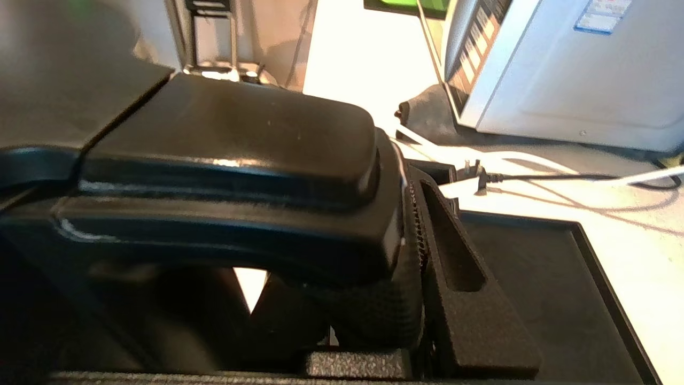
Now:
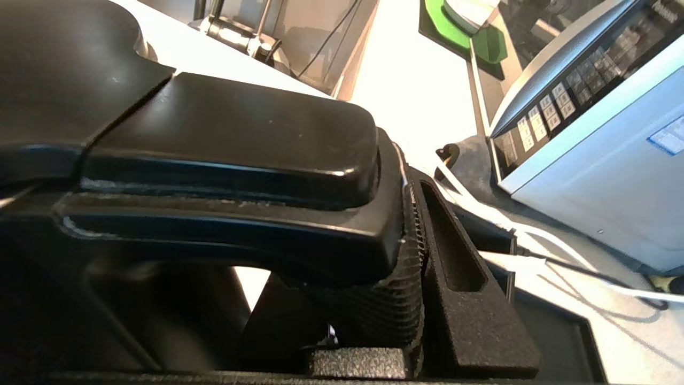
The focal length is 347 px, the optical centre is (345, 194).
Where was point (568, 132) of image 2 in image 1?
[496, 50]
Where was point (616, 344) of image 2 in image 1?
[623, 237]
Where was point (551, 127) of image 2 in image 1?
[482, 52]
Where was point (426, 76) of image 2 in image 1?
[377, 46]
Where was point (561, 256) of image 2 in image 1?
[545, 170]
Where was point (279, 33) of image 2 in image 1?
[260, 57]
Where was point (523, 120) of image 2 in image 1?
[463, 54]
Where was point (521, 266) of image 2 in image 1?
[464, 189]
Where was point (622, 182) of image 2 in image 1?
[576, 78]
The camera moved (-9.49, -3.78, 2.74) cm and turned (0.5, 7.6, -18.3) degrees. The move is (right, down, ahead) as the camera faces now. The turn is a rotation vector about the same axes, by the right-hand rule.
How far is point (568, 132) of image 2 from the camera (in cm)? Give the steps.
Match in image 1: (496, 50)
Lens distortion: small
Corrected for the turn = (496, 50) rotated by (-0.5, -7.6, 18.3) degrees = (479, 106)
Parallax in x = 479 - 568 = -89 px
Pixels from centre = 479 - 345 = 134 px
Depth = (focal length · move right - pixels from centre · move ahead) / parallax = (347 · (-9.49) - 134 · 2.74) / (-89) = (-3293.03 - 367.16) / (-89) = -3660.19 / (-89) = 41.1 cm
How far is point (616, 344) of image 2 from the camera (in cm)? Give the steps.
Match in image 1: (623, 237)
Lens distortion: small
Corrected for the turn = (623, 237) rotated by (-0.5, -7.6, 18.3) degrees = (531, 307)
Parallax in x = 531 - 616 = -85 px
Pixels from centre = 531 - 345 = 186 px
Depth = (focal length · move right - pixels from centre · move ahead) / parallax = (347 · (-9.49) - 186 · 2.74) / (-85) = (-3293.03 - 509.64) / (-85) = -3802.67 / (-85) = 44.7 cm
